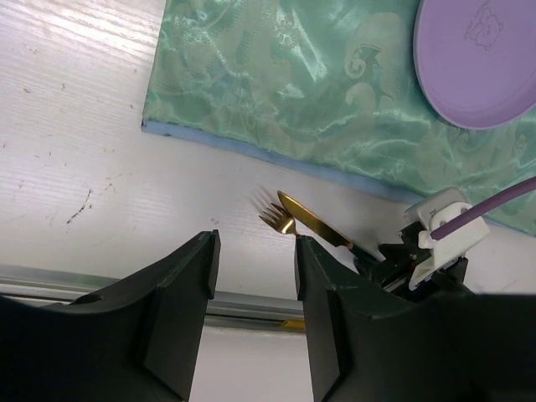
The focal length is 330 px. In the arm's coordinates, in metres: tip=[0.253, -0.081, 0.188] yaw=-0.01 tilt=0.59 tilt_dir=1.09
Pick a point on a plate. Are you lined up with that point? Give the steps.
Plate: pixel (473, 45)
Spot straight below the gripper: (208, 157)
Offset right in the image: about 0.273 m
Offset up in the image: about 0.103 m
Image right, in the arm's axes = (cos(yaw), sin(yaw)) = (cos(-0.01), sin(-0.01)) = (1.000, -0.010)
Image up, in the arm's axes = (-sin(yaw), cos(yaw)) = (0.010, 1.000)
Move = offset right * image right + offset up * image up = 0.273 * (1.000, -0.010) + 0.103 * (0.010, 1.000) = (0.274, 0.100) m
Goal = tip + move = (0.253, -0.081) + (0.274, 0.100) = (0.527, 0.019) m
Length of the move = sqrt(0.274^2 + 0.100^2) = 0.292 m
Lined up (within 0.02 m)? 0.292 >= 0.02, so no
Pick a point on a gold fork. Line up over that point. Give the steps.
Gold fork: pixel (278, 218)
Spot straight below the gripper: (208, 157)
Offset right in the image: about 0.071 m
Offset up in the image: about -0.071 m
Image right, in the arm's axes = (cos(yaw), sin(yaw)) = (cos(-0.01), sin(-0.01)) = (1.000, -0.010)
Image up, in the arm's axes = (-sin(yaw), cos(yaw)) = (0.010, 1.000)
Move = offset right * image right + offset up * image up = 0.071 * (1.000, -0.010) + (-0.071) * (0.010, 1.000) = (0.070, -0.072) m
Goal = tip + move = (0.253, -0.081) + (0.070, -0.072) = (0.323, -0.153) m
Length of the move = sqrt(0.070^2 + (-0.072)^2) = 0.100 m
Lined up before the move (within 0.02 m)? 0.100 >= 0.02, so no
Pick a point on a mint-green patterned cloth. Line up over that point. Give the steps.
Mint-green patterned cloth: pixel (307, 81)
Spot straight below the gripper: (208, 157)
Offset right in the image: about 0.093 m
Offset up in the image: about 0.067 m
Image right, in the arm's axes = (cos(yaw), sin(yaw)) = (cos(-0.01), sin(-0.01)) = (1.000, -0.010)
Image up, in the arm's axes = (-sin(yaw), cos(yaw)) = (0.010, 1.000)
Move = offset right * image right + offset up * image up = 0.093 * (1.000, -0.010) + 0.067 * (0.010, 1.000) = (0.094, 0.066) m
Goal = tip + move = (0.253, -0.081) + (0.094, 0.066) = (0.347, -0.015) m
Length of the move = sqrt(0.094^2 + 0.066^2) = 0.115 m
Lined up before the move (within 0.02 m)? 0.115 >= 0.02, so no
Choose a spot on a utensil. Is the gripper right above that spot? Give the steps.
Utensil: pixel (298, 211)
Spot straight below the gripper: (208, 157)
Offset right in the image: about 0.093 m
Offset up in the image: about -0.065 m
Image right, in the arm's axes = (cos(yaw), sin(yaw)) = (cos(-0.01), sin(-0.01)) = (1.000, -0.010)
Image up, in the arm's axes = (-sin(yaw), cos(yaw)) = (0.010, 1.000)
Move = offset right * image right + offset up * image up = 0.093 * (1.000, -0.010) + (-0.065) * (0.010, 1.000) = (0.092, -0.066) m
Goal = tip + move = (0.253, -0.081) + (0.092, -0.066) = (0.345, -0.147) m
Length of the move = sqrt(0.092^2 + (-0.066)^2) = 0.113 m
Lined up (within 0.02 m)? 0.113 >= 0.02, so no
